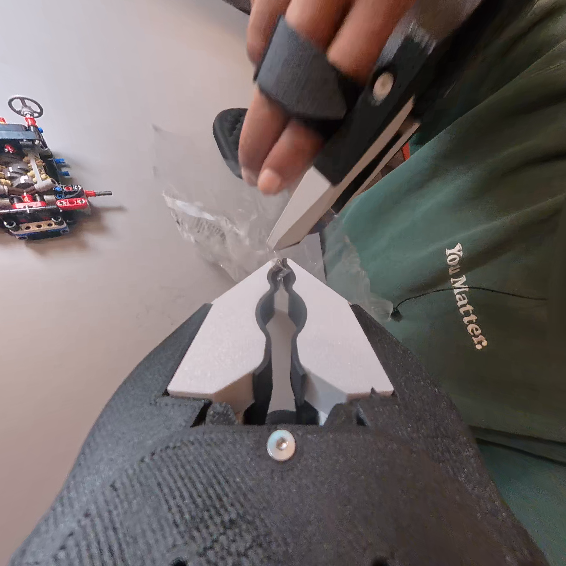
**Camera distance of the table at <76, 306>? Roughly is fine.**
24 centimeters.

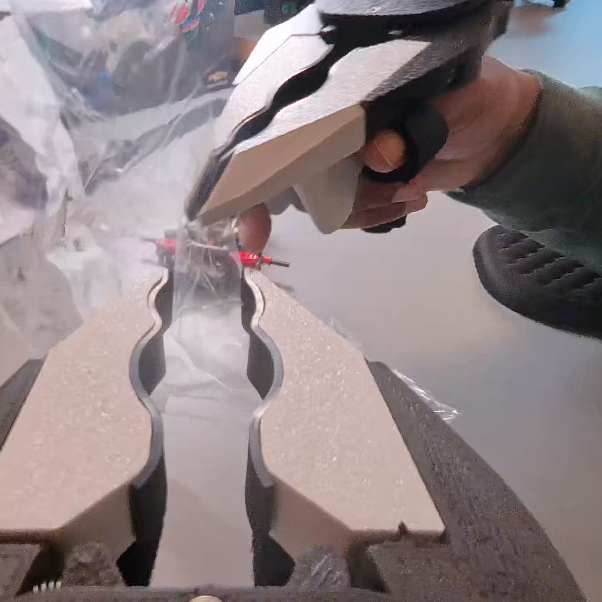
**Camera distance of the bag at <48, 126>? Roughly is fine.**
14 centimeters.

